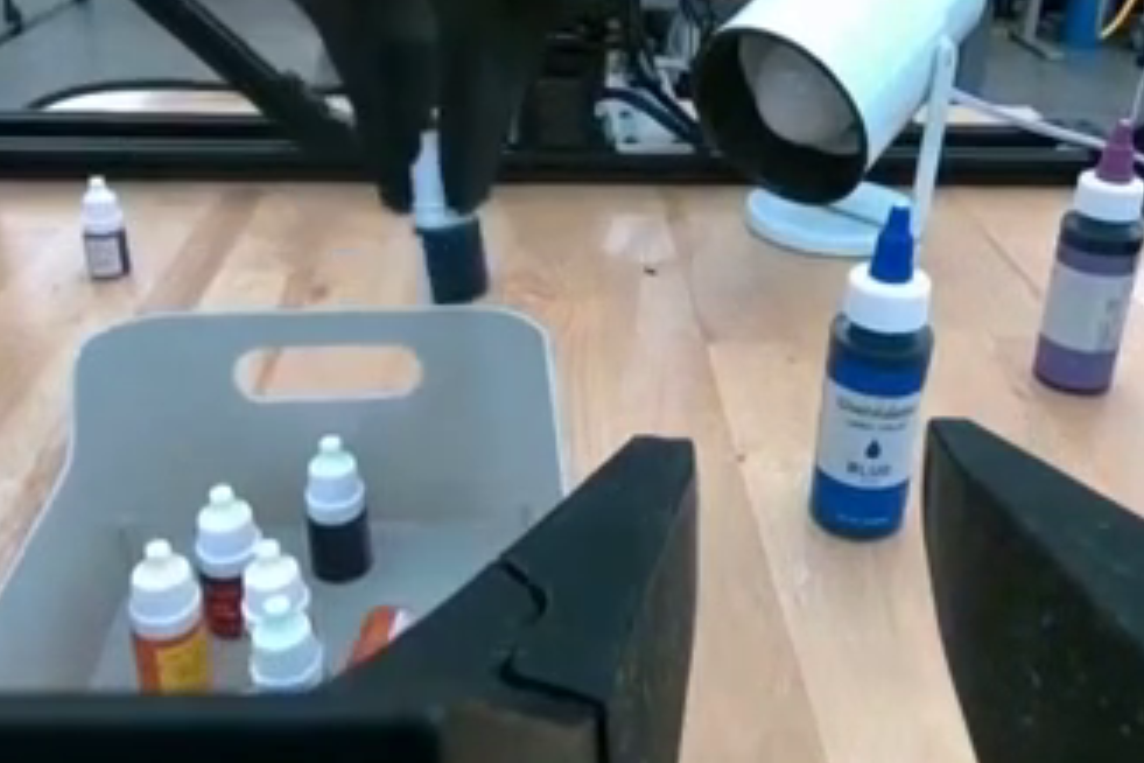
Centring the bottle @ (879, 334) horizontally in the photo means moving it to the left.
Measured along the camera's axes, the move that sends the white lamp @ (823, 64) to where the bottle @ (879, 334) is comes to 0.00 m right, 0.11 m down and 0.16 m back.
